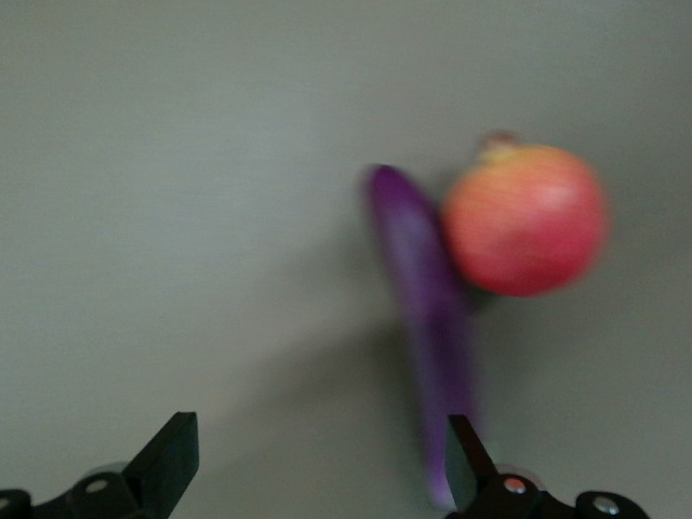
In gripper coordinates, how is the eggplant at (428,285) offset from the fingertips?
It's 0.052 meters right, 0.045 meters up and 0.062 meters forward.
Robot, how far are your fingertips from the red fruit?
That's about 0.126 meters.
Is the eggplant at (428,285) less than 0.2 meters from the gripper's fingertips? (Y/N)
Y
